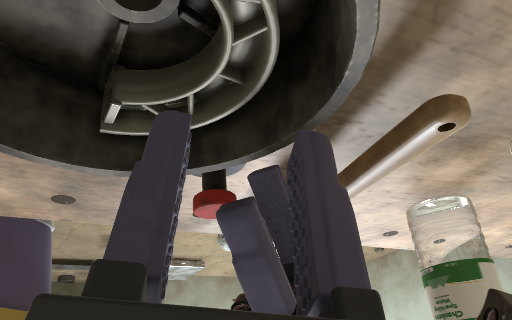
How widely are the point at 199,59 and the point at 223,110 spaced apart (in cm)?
2.4

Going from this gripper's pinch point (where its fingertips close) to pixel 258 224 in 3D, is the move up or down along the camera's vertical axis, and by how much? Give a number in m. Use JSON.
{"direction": "down", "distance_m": 0.033}

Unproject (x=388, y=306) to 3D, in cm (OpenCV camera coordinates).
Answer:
(130.9, 144.7, 409.7)

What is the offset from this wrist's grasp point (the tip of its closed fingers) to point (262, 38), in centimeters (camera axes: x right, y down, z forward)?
(0.7, -4.1, 3.1)

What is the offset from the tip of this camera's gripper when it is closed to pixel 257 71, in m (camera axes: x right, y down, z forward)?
(0.005, -0.030, 0.036)

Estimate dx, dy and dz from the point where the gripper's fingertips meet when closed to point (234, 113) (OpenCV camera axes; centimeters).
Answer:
(-0.6, -1.7, 7.3)

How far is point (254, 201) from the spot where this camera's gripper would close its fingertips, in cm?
5.5

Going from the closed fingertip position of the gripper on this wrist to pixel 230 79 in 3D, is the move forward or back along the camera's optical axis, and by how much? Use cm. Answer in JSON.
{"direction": "forward", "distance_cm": 4.1}

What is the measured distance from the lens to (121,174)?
0.649 ft

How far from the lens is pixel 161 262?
8.5 cm

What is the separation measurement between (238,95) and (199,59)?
0.076ft

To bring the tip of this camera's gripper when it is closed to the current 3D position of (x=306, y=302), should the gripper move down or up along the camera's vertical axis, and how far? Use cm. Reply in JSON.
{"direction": "down", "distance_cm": 3.8}

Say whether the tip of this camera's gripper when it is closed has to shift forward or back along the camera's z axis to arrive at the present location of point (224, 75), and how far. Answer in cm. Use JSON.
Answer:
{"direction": "forward", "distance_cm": 3.9}

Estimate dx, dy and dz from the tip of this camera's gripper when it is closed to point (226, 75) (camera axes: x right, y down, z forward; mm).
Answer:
(-8, -29, 39)

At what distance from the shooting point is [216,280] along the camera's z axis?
175.37 inches

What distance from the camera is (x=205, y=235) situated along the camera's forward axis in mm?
3226

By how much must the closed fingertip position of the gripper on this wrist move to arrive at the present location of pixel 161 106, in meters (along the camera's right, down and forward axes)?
(-0.039, -0.019, 0.061)

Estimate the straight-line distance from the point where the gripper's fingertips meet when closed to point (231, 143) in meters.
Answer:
0.067

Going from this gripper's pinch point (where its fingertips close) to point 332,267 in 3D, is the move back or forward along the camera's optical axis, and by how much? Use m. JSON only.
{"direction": "back", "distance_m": 0.040}

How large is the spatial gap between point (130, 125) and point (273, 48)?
0.263ft
